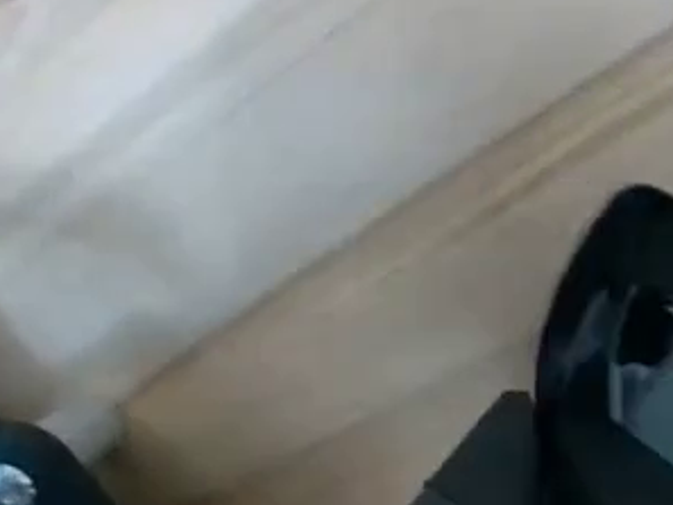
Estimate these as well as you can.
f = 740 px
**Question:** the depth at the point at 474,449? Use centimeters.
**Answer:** Looks like 8.1 centimeters.

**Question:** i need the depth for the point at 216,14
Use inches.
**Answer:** About 5.0 inches from the camera.

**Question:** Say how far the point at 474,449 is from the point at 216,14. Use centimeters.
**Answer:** That's roughly 8.3 centimeters.

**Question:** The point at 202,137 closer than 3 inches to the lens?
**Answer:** no

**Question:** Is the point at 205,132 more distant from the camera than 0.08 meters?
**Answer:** yes

